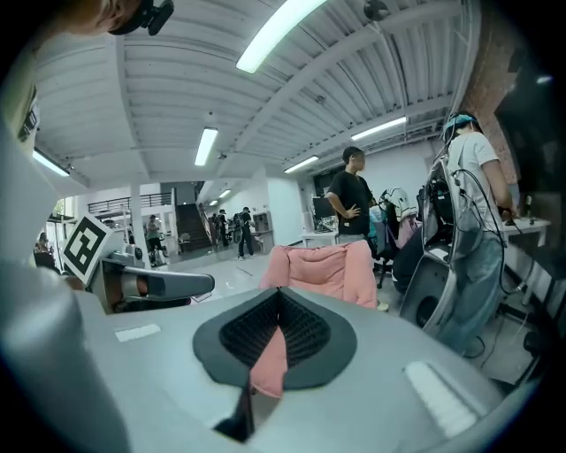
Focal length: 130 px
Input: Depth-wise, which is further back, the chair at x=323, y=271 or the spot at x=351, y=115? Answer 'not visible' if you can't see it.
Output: The spot at x=351, y=115.
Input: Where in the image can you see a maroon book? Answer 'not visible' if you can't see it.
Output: not visible
